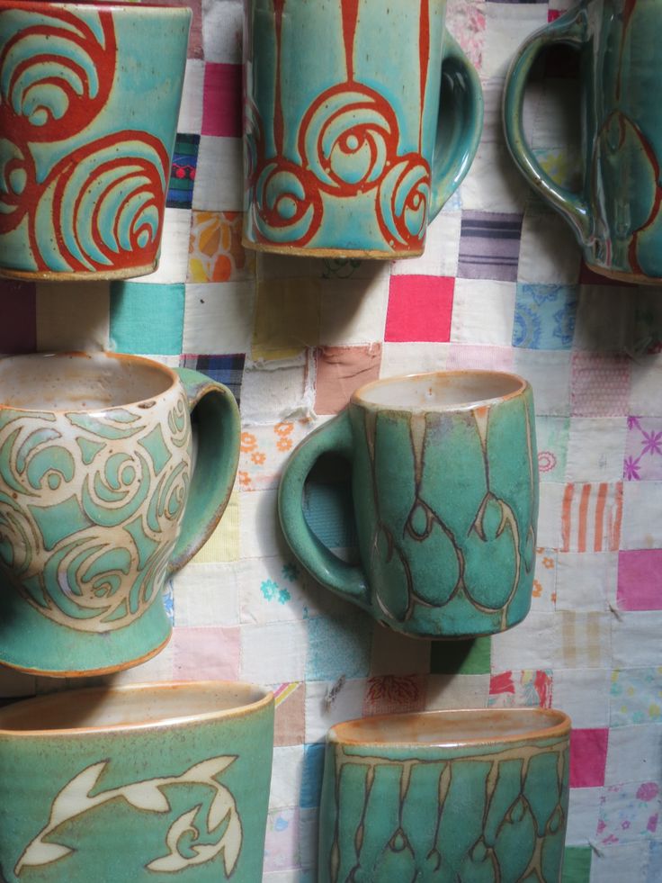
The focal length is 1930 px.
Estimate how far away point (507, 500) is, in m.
0.762
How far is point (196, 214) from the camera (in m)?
0.766
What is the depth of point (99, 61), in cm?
66.9
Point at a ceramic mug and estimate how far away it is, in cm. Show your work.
Location: (430, 502)
Endpoints: (428, 637), (435, 373)
Apparent size = √((435 − 428)² + (637 − 373)²) = 264 px
Actual size ≈ 10.5 cm
Distance = focal length × actual size ÷ apparent size = 1930 × 10.5 ÷ 264 = 76.8 cm
